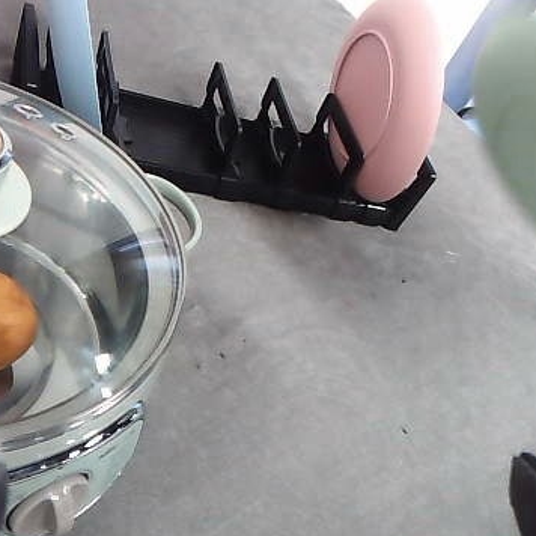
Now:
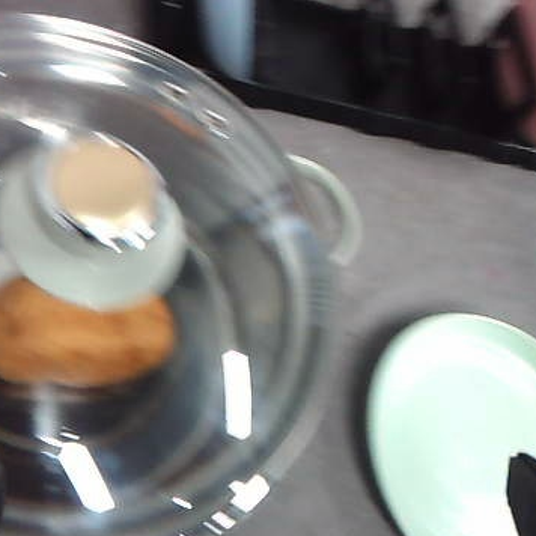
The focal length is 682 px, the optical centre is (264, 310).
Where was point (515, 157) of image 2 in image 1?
[352, 214]
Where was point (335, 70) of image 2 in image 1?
[185, 149]
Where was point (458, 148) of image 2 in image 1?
[302, 207]
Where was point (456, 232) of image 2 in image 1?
[309, 272]
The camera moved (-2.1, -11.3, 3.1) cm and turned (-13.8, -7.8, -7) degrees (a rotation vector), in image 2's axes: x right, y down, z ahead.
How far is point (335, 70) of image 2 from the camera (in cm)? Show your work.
Same point in image 1: (185, 149)
Lens distortion: small
Corrected for the turn = (185, 149) rotated by (13.8, 7.8, 7) degrees = (308, -41)
Disparity in y = -41 − 70 = -111 px
Pixels from centre = -41 − 310 = -351 px
Depth = (focal length × move down − pixels from centre × move ahead) / disparity = (682 × (-11.3) − (-351) × 3.1) / (-111) = (-7706.6 − (-1088.1)) / (-111) = -6618.5 / (-111) = 59.6 cm
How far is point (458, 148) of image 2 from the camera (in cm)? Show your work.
Same point in image 1: (302, 207)
Lens distortion: small
Corrected for the turn = (302, 207) rotated by (13.8, 7.8, 7) degrees = (427, 38)
Disparity in y = 38 − 148 = -110 px
Pixels from centre = 38 − 310 = -272 px
Depth = (focal length × move down − pixels from centre × move ahead) / disparity = (682 × (-11.3) − (-272) × 3.1) / (-110) = (-7706.6 − (-843.2)) / (-110) = -6863.4 / (-110) = 62.4 cm
